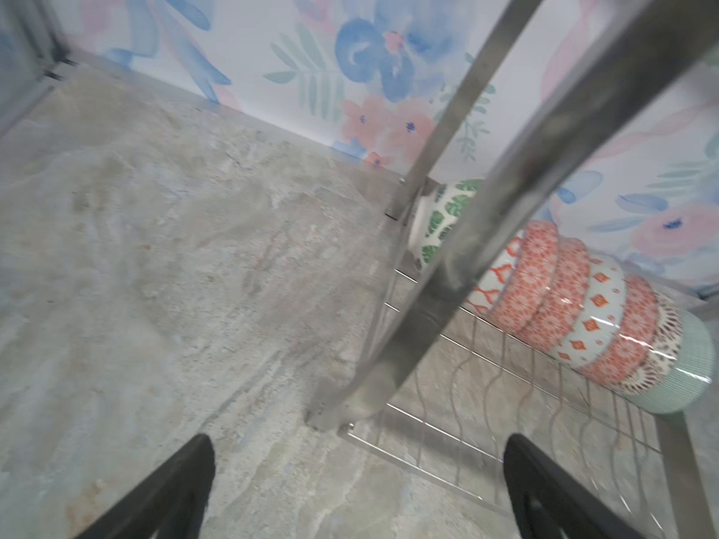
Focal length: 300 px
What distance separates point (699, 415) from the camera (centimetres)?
44.5 cm
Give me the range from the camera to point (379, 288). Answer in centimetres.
35.6 cm
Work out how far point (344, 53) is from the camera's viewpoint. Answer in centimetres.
36.5 cm
